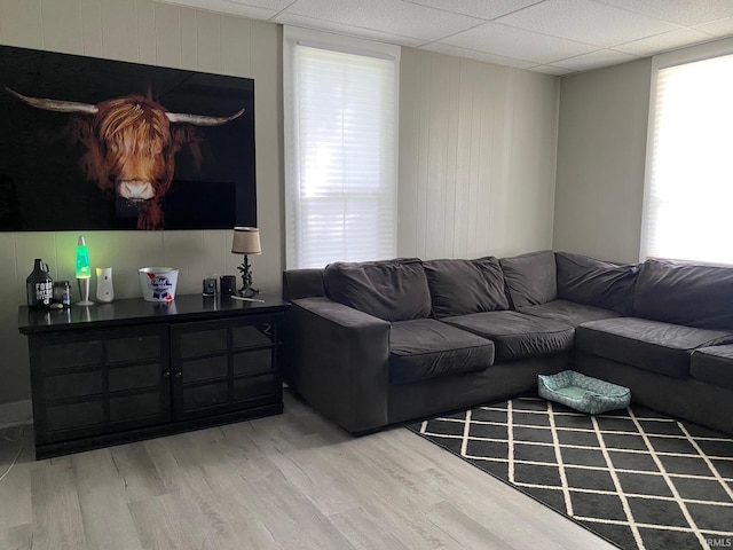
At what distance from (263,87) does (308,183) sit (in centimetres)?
67

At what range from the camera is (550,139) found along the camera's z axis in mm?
5031

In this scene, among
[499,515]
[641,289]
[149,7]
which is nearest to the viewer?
[499,515]

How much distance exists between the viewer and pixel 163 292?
10.4ft

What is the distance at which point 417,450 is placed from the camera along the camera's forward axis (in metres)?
2.83

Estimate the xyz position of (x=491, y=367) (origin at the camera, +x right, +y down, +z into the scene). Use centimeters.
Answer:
(77, 56, 342)

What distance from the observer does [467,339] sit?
329 cm

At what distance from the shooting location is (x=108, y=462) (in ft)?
8.72

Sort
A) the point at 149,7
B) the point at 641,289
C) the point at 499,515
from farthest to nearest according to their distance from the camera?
the point at 641,289 → the point at 149,7 → the point at 499,515

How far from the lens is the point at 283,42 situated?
3.60 metres

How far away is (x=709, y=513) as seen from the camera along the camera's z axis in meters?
2.27

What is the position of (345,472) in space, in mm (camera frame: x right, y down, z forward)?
(-98, 917, 2594)

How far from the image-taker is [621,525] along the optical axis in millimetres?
2188

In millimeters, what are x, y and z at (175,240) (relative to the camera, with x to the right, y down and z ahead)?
(-1167, -214, 3418)

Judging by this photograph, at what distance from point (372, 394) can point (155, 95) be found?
2.12 metres

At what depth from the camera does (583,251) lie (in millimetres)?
4863

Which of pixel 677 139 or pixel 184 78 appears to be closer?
pixel 184 78

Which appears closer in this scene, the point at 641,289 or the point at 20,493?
the point at 20,493

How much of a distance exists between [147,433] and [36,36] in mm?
2150

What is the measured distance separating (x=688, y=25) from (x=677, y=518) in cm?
295

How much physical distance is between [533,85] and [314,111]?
216 cm

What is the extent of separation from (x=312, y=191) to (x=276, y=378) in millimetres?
1298

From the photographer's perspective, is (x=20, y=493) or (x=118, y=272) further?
(x=118, y=272)
